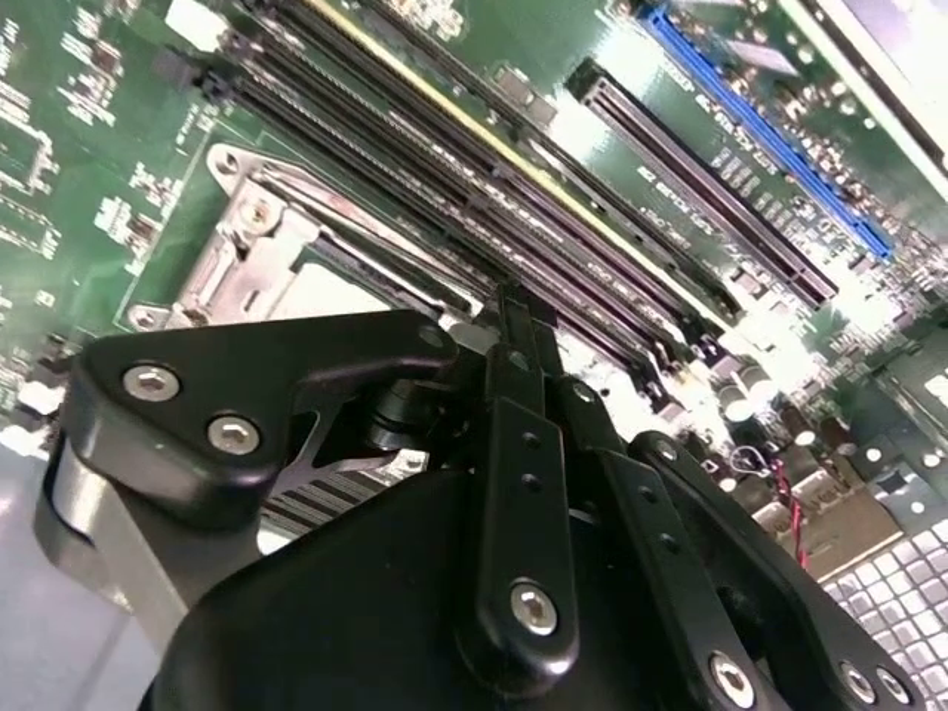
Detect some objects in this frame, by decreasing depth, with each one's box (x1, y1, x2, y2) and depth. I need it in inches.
1. red and black wire: [773, 459, 809, 569], 6.9 in
2. green motherboard: [0, 0, 945, 406], 5.9 in

